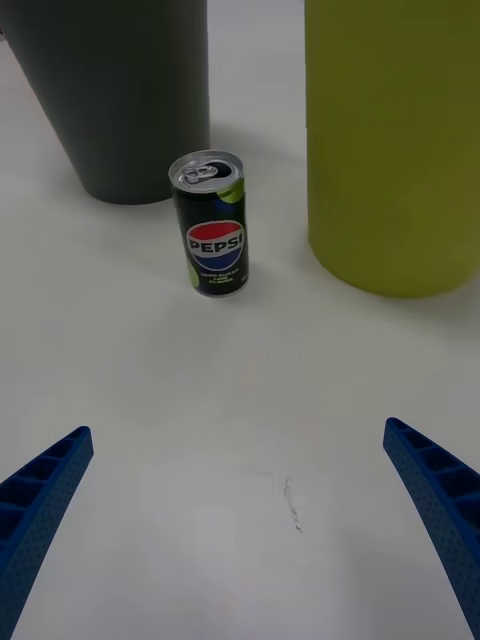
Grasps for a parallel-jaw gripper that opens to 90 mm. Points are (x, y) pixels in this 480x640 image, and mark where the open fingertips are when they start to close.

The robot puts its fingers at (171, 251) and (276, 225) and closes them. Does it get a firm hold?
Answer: No

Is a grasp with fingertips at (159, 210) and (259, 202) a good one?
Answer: Yes

